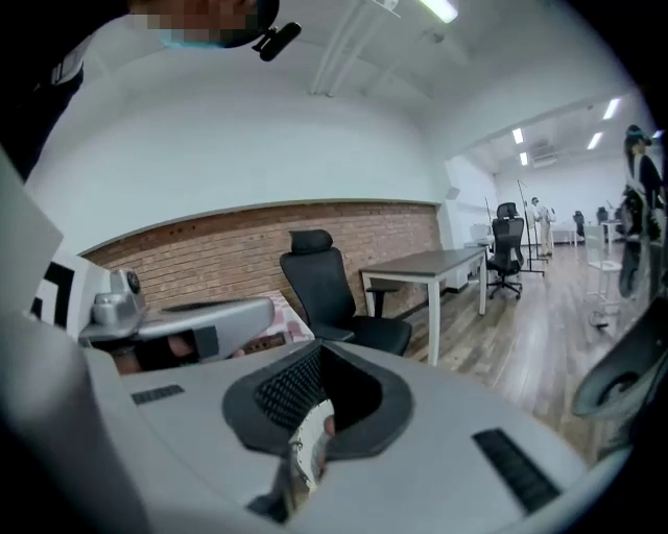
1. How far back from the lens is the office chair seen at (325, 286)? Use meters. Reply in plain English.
The office chair seen at (325, 286) sits about 1.040 metres away.
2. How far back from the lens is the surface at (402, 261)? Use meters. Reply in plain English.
The surface at (402, 261) sits about 1.458 metres away.
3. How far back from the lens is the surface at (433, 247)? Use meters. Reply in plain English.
The surface at (433, 247) sits about 2.021 metres away.
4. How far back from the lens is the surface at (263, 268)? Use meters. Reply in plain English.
The surface at (263, 268) sits about 1.178 metres away.
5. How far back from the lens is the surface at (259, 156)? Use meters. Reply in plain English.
The surface at (259, 156) sits about 1.023 metres away.
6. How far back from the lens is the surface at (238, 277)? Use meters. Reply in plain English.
The surface at (238, 277) sits about 1.105 metres away.
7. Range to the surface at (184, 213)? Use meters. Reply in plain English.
Maybe 0.835 metres.
